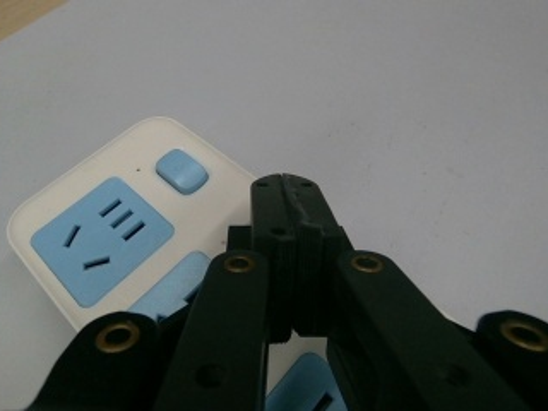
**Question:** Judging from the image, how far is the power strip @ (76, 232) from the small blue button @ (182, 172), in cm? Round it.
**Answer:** 4 centimeters

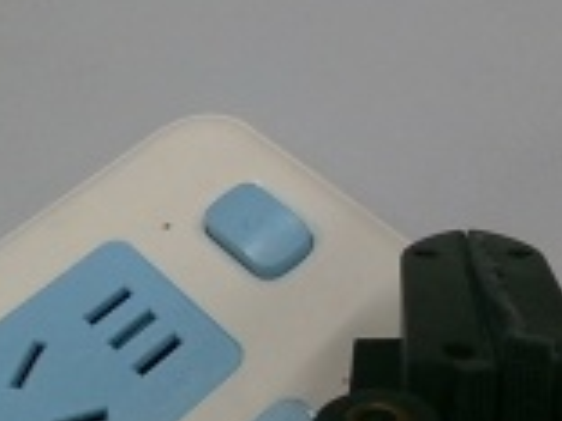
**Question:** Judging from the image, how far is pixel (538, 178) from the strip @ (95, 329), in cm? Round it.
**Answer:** 9 centimeters

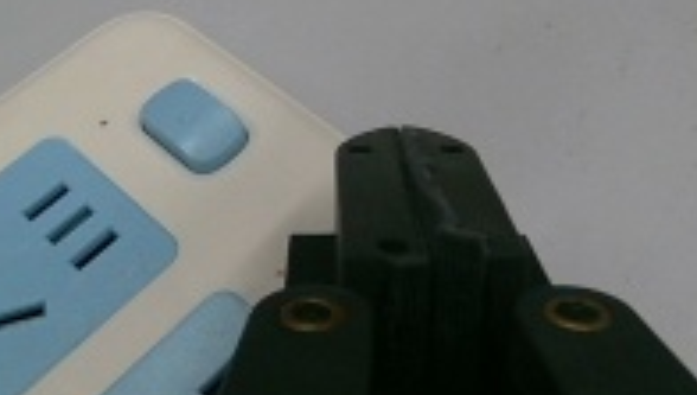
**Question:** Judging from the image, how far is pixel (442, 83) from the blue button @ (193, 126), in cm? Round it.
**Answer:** 6 centimeters

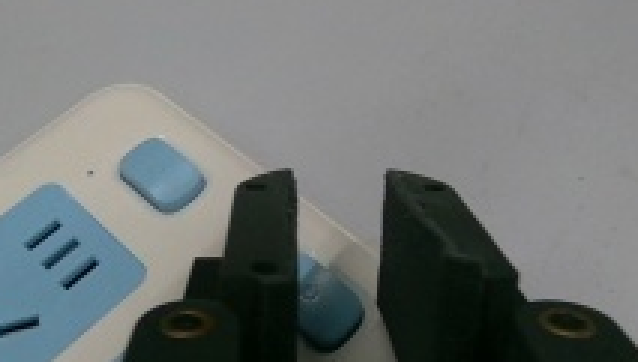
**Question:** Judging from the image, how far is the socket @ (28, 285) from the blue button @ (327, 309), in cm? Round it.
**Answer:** 6 centimeters

